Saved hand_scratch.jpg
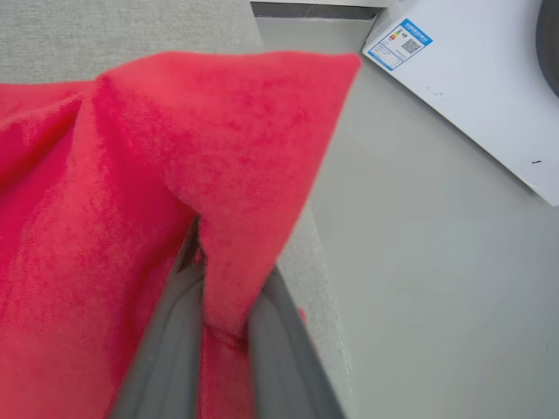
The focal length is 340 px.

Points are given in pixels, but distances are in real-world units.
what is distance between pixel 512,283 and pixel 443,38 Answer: 540 mm.
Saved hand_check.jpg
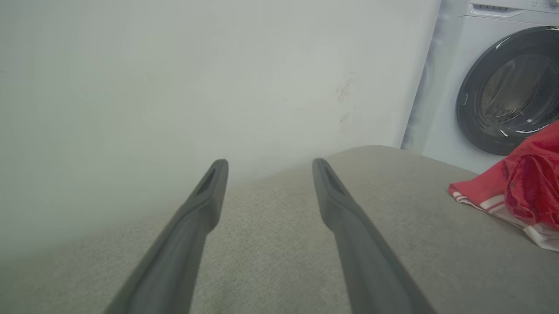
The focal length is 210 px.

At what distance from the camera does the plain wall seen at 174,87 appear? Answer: 387 mm.
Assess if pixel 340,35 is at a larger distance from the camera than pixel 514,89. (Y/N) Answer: N.
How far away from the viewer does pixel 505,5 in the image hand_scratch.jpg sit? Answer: 590 mm.
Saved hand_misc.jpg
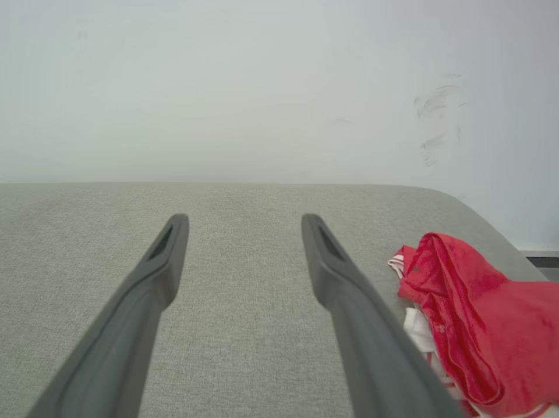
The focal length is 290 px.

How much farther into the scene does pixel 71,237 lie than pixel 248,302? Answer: 61 mm.
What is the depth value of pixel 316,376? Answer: 238 mm.
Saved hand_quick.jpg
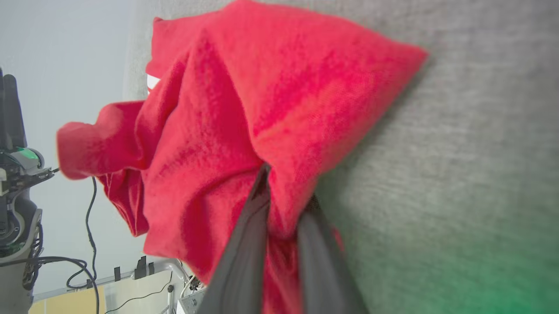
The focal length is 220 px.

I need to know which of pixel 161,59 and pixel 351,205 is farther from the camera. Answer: Pixel 161,59.
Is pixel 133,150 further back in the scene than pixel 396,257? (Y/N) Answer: Y.
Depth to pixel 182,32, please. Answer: 145 mm.
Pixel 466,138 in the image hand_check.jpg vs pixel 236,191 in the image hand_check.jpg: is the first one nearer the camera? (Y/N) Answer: N.
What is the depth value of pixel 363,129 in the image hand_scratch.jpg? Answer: 731 mm.
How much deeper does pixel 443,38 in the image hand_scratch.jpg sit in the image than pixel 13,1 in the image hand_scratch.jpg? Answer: 520 mm.
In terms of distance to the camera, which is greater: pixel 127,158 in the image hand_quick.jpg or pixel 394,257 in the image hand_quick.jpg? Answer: Pixel 127,158 in the image hand_quick.jpg.
